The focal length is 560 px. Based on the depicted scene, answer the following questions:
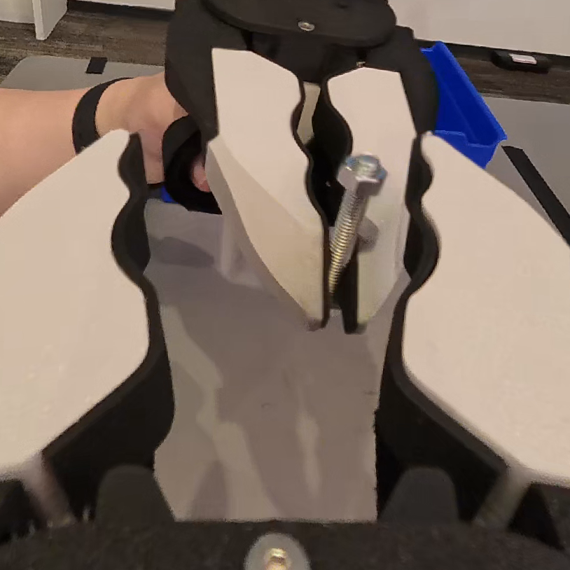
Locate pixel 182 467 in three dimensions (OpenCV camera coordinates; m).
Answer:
(-0.055, 0.093, 0.328)

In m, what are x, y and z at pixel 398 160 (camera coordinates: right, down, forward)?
(0.033, -0.037, 0.159)

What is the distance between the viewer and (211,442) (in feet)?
1.118

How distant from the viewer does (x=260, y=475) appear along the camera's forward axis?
33.2 centimetres

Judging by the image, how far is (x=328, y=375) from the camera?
384 millimetres

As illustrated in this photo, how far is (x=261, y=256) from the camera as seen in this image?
0.455 feet

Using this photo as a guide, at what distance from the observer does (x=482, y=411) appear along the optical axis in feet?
0.232

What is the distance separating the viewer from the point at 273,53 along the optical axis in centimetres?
18.2

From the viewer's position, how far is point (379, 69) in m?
0.182

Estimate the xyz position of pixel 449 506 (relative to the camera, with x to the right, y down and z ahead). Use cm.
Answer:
(1.6, 2.1, 6.2)

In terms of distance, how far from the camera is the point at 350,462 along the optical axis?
0.345m

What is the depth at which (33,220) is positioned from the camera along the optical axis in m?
0.094
